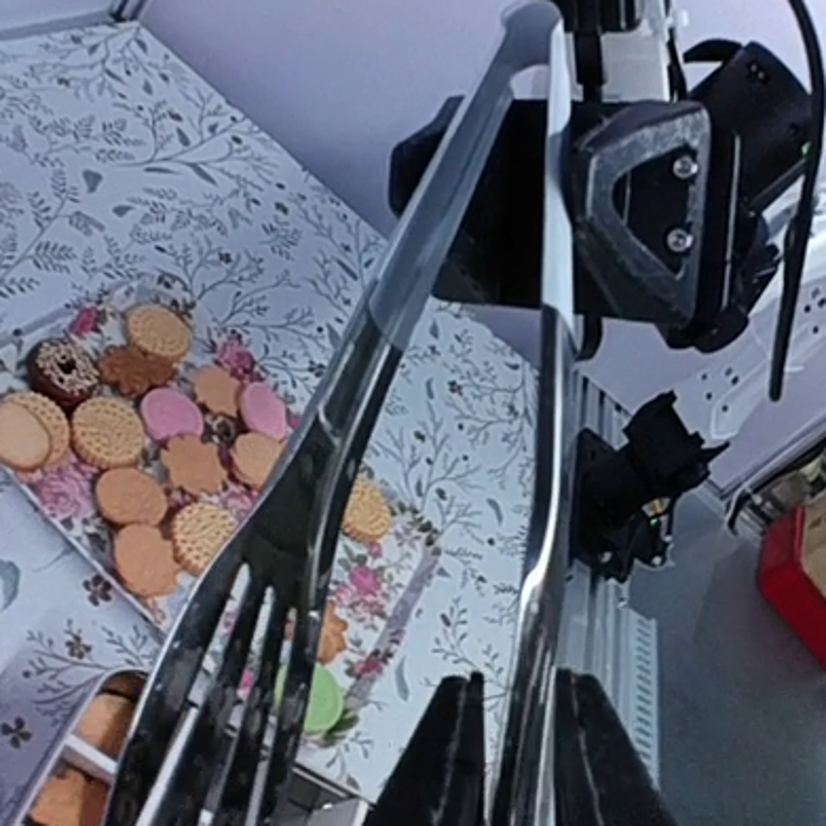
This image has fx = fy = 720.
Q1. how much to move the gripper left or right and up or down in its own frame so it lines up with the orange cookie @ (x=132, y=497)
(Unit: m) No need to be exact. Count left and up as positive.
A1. 0.22, -0.15

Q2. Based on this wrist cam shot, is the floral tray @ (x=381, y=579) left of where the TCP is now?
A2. Yes.

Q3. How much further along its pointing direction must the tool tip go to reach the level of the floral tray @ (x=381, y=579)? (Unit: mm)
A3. 286

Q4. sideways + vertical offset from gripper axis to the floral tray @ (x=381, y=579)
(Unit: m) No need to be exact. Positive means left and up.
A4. 0.09, -0.26

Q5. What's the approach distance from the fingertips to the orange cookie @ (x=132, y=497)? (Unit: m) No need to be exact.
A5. 0.22

